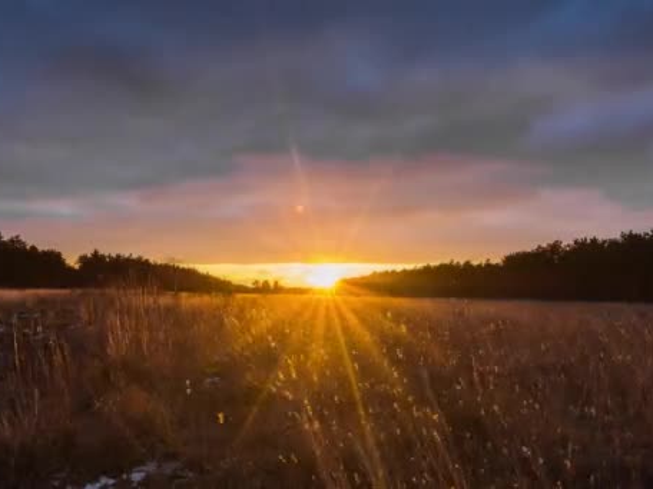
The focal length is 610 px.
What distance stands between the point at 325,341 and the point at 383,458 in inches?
190

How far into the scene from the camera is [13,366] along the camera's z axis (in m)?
8.16

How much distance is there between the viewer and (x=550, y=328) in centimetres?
1011

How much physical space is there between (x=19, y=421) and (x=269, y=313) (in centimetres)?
697

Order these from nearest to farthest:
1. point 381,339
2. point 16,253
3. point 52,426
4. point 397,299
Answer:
point 52,426, point 381,339, point 397,299, point 16,253

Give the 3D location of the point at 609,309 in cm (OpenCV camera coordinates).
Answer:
(751, 174, 1652)

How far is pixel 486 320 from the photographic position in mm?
11750

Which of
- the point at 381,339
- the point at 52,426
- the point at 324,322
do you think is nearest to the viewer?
the point at 52,426

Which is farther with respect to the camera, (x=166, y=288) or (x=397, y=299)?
(x=397, y=299)

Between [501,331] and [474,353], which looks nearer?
[474,353]

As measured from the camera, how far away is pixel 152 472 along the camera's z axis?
14.7 ft

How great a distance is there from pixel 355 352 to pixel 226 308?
4.97 m

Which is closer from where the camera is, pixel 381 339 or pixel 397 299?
pixel 381 339

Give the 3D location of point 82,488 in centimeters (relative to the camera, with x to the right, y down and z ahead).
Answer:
(-178, 178, 436)

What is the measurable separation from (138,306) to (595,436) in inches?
308

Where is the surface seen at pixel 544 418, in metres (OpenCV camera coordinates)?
(1.69, 1.35, 4.80)

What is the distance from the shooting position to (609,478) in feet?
12.4

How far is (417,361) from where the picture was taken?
24.6ft

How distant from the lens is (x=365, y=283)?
43063 mm

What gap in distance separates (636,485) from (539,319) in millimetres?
8835

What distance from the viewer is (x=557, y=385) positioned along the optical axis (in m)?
6.06

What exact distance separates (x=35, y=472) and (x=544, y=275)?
29440 millimetres

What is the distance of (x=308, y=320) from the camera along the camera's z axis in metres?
11.6
